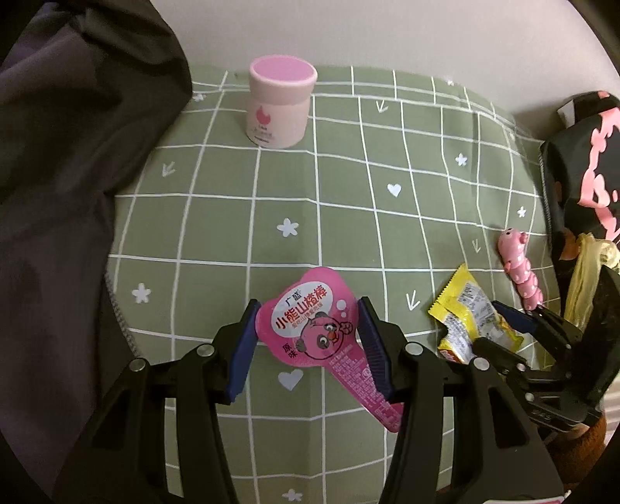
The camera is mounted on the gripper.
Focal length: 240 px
### The point at [370, 198] or the point at [328, 439]: which one is farther away from the camera?
point at [370, 198]

### I'd like to know the distance between the point at [310, 345] and the point at [405, 292]. (in inches) Digits only.
3.9

### From the camera, how far is the point at [405, 292]? (in inches) Digits only.
6.9

### Need depth of the point at [310, 345] from the camera. (in inches) Digits only.
4.4

### Distance from camera: which is greater, the point at [360, 281] or the point at [409, 72]?
point at [409, 72]

